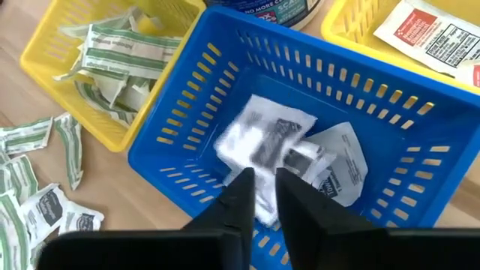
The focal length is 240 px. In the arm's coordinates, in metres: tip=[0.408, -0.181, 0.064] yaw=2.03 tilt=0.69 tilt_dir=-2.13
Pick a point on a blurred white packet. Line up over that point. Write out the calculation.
Blurred white packet: at (264, 146)
Where the gripper would land: (296, 180)
Offset right in the image ≈ -0.015 m
Offset up in the image ≈ 0.021 m
Image right, in the arm's axes = (cos(yaw), sin(yaw)) = (cos(2.03), sin(2.03)) = (-0.443, 0.896)
Image up, in the arm's axes = (-sin(yaw), cos(yaw)) = (-0.896, -0.443)
Move = offset right × image right + offset up × image up = -0.015 × (-0.443, 0.896) + 0.021 × (-0.896, -0.443) = (-0.012, -0.023) m
New position = tip + move = (0.408, -0.181) + (-0.012, -0.023) = (0.396, -0.204) m
Distance to move = √((-0.012)² + (-0.023)²) = 0.026 m
Already lined up (within 0.02 m)? 0.026 ≥ 0.02, so no
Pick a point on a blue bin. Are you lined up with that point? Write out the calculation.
Blue bin: at (420, 196)
Where the gripper would land: (296, 180)
Offset right in the image ≈ 0.064 m
Offset up in the image ≈ -0.008 m
Image right, in the arm's axes = (cos(yaw), sin(yaw)) = (cos(2.03), sin(2.03)) = (-0.443, 0.896)
Image up, in the arm's axes = (-sin(yaw), cos(yaw)) = (-0.896, -0.443)
Move = offset right × image right + offset up × image up = 0.064 × (-0.443, 0.896) + (-0.008) × (-0.896, -0.443) = (-0.021, 0.061) m
New position = tip + move = (0.408, -0.181) + (-0.021, 0.061) = (0.387, -0.120) m
Distance to move = √((-0.021)² + 0.061²) = 0.065 m
Lined up (within 0.02 m)? 0.065 ≥ 0.02, so no
